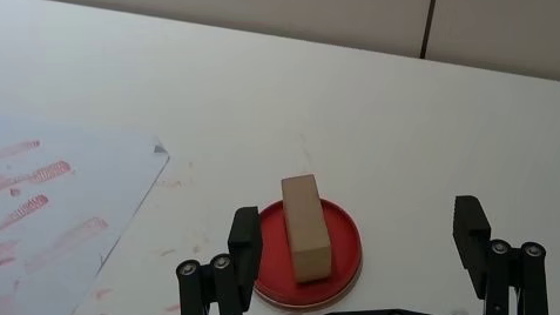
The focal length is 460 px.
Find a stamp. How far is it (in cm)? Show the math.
Position in the image: (305, 226)
Edge pixels: (298, 177), (316, 280)
Size in pixels = √((316 - 298)² + (280 - 177)²) = 105 px
True size ≈ 5.3 cm
Distance from the camera = focal length · true size / size in pixels = 460 · 5.3 / 105 = 23.2 cm
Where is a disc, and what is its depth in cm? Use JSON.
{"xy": [342, 245], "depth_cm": 26.1}
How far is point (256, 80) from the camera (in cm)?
38.1
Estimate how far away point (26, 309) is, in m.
0.23
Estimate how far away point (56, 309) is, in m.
0.23
